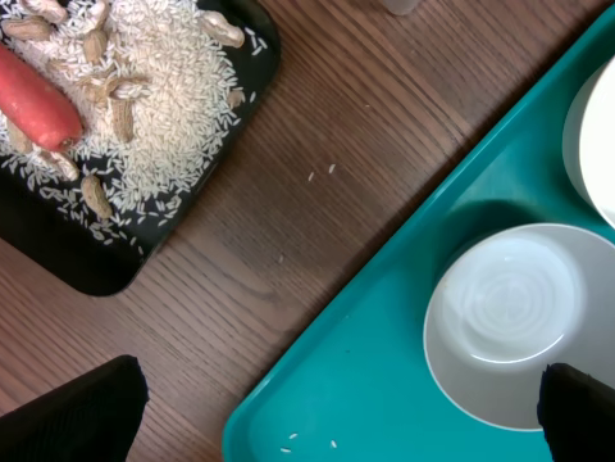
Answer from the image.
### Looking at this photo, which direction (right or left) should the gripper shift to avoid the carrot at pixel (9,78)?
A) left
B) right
B) right

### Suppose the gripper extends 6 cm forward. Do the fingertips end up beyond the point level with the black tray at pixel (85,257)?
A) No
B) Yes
A) No

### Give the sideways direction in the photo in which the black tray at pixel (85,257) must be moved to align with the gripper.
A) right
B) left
A) right

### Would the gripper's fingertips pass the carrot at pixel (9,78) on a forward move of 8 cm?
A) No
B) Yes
A) No

